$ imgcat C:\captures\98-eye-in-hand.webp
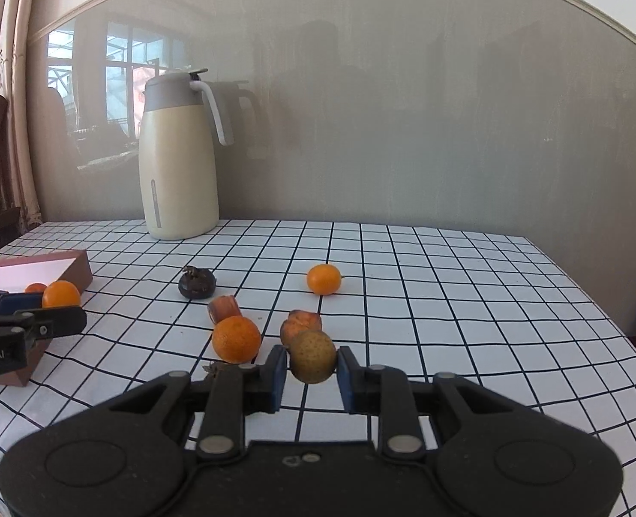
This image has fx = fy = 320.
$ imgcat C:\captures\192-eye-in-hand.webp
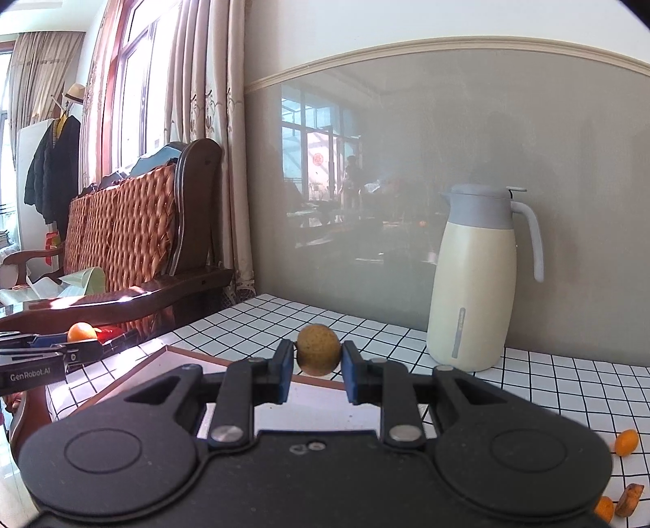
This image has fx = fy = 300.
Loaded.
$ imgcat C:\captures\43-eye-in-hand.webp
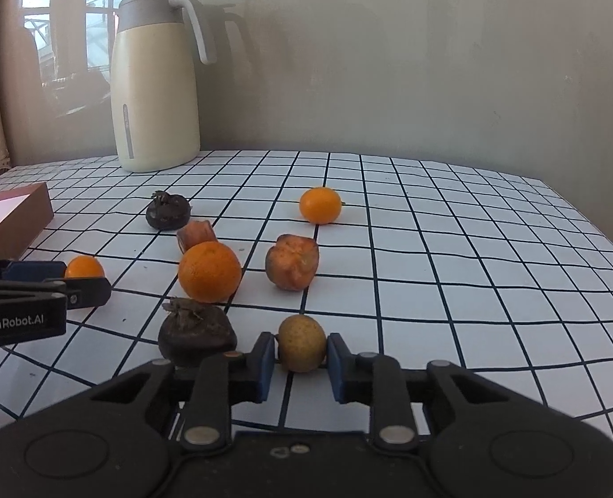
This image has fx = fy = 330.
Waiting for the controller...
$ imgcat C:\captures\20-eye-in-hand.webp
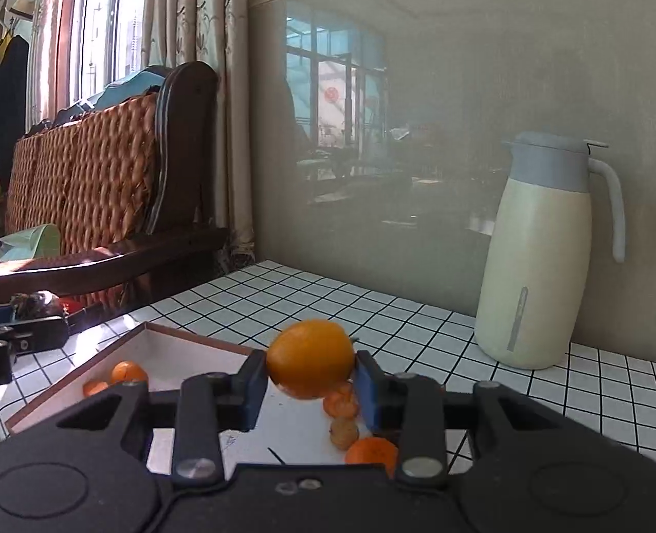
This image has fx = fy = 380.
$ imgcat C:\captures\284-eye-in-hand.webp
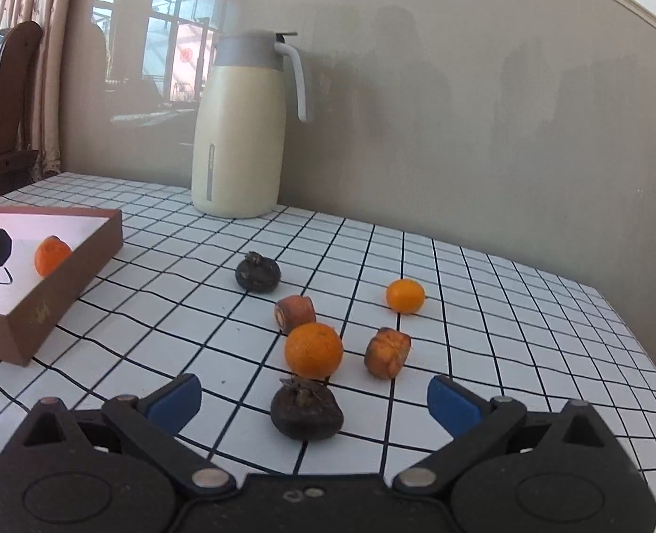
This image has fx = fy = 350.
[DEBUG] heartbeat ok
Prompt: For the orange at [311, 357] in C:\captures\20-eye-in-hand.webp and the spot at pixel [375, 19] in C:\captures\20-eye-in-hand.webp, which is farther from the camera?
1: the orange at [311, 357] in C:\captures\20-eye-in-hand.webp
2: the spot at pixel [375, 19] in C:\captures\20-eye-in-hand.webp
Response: 2

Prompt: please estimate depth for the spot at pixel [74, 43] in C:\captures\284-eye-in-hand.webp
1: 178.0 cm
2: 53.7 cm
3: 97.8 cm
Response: 2

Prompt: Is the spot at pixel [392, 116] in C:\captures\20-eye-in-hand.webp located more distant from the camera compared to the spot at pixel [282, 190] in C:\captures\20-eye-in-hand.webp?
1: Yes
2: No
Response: 2

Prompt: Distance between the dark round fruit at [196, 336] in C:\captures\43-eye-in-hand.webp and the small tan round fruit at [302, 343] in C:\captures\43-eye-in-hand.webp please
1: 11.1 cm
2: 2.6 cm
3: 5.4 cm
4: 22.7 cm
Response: 3

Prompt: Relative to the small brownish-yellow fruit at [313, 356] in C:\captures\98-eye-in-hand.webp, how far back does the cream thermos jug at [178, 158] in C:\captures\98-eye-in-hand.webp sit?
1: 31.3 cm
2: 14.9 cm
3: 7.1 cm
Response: 1

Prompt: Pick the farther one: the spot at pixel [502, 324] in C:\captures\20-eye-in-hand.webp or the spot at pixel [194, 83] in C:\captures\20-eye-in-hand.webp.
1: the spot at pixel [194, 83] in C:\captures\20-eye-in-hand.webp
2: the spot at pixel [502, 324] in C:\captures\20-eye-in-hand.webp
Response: 1

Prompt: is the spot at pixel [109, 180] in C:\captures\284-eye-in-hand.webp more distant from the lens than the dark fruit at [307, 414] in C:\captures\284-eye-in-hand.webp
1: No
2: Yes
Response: 2

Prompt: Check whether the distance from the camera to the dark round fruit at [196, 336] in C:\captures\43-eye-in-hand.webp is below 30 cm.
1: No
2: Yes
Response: 2

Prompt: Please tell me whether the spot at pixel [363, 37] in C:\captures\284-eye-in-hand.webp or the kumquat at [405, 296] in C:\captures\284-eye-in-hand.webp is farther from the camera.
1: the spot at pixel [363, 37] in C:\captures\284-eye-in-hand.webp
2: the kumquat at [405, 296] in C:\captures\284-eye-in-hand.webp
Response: 1

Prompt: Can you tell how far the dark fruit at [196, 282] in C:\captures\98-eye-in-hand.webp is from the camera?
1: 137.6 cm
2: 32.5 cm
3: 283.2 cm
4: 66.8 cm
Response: 2

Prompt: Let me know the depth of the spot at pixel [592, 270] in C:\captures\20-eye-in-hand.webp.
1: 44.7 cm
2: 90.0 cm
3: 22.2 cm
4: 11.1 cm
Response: 1

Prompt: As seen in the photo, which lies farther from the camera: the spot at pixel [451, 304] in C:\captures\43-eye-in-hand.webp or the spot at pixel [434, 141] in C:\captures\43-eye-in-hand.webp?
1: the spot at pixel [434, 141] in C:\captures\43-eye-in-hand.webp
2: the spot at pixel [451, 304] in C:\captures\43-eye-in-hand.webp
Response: 1

